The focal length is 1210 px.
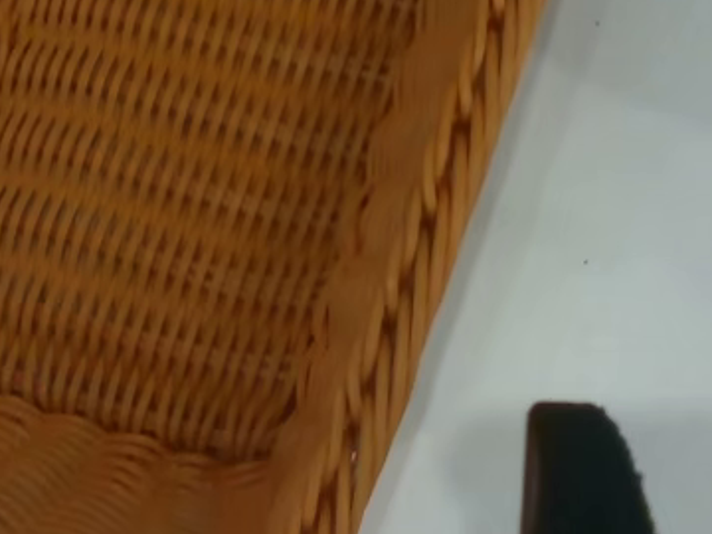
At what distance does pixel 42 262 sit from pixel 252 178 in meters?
0.067

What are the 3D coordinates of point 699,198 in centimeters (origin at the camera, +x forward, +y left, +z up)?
(34.2, -9.6, 1.9)

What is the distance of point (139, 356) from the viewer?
1.172 ft

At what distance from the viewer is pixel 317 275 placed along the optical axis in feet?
1.159

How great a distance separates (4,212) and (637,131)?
0.188 metres

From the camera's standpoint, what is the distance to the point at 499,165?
13.81 inches

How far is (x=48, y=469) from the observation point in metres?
0.325

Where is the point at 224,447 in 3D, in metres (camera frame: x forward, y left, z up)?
(0.356, 0.038, -0.053)

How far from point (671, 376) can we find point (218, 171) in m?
0.142

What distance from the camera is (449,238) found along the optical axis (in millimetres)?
268

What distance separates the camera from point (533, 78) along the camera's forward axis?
0.352 meters

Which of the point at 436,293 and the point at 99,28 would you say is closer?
the point at 436,293

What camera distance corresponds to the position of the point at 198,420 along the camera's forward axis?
356 mm

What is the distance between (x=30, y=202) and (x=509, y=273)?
0.472ft

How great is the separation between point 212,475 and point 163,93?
0.373ft

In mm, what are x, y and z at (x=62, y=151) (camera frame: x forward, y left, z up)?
(360, 88, 35)

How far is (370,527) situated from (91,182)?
5.09 inches

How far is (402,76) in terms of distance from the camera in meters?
0.343

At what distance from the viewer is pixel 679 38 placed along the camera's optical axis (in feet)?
1.146

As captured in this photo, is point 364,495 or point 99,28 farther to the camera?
point 99,28
